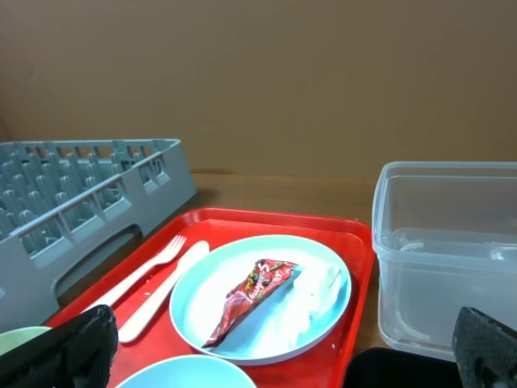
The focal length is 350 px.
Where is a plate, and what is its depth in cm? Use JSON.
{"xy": [256, 346], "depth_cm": 31.2}
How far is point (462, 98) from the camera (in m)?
0.521
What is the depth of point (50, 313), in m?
0.385
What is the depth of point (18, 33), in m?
0.736
